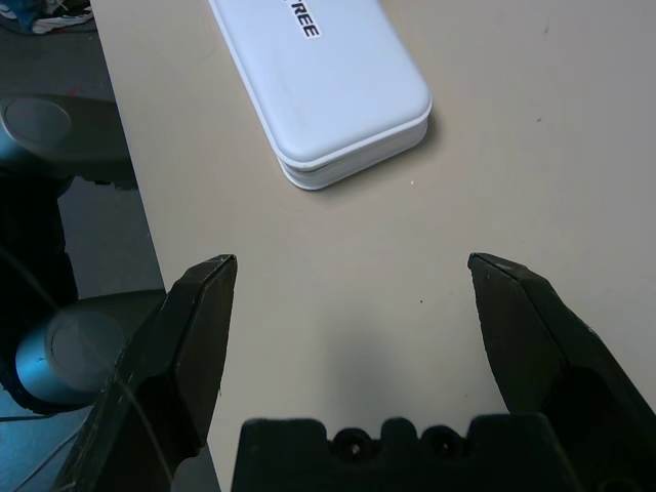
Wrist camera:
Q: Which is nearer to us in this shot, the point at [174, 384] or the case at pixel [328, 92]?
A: The point at [174, 384]
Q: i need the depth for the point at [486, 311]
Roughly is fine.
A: 11 cm
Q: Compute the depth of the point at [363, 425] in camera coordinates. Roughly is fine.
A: 19 cm
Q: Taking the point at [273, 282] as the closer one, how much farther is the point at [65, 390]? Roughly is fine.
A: 12 cm
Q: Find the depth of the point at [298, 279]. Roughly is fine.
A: 22 cm
